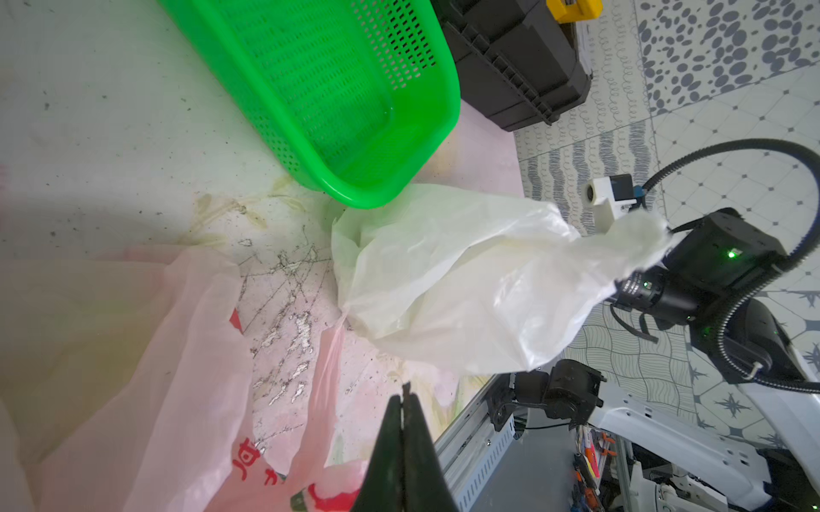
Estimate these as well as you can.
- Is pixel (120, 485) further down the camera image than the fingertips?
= yes
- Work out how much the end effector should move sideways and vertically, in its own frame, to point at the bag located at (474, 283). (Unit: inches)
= right 2.3 and down 1.6
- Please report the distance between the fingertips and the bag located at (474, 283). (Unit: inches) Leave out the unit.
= 6.0
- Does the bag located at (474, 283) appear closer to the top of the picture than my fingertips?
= yes
